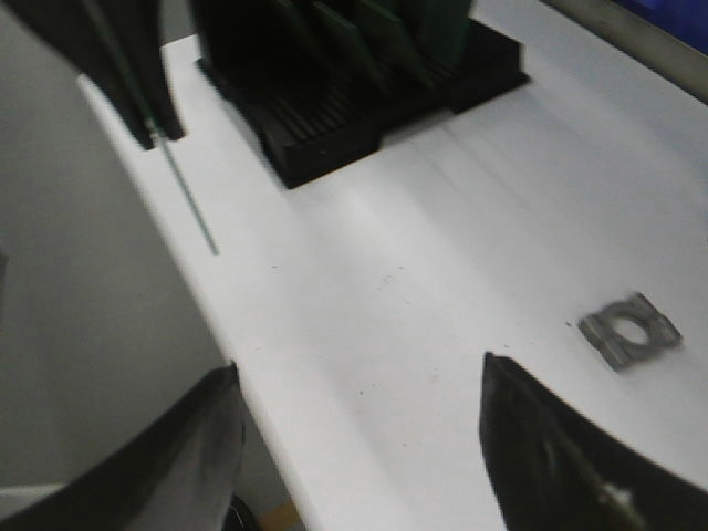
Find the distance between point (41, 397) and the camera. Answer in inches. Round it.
45 in
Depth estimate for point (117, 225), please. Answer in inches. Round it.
52 in
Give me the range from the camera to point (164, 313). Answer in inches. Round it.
47 in
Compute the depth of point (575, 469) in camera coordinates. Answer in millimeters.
73 mm
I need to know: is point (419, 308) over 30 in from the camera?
no
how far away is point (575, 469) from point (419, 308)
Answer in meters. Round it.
0.32 m
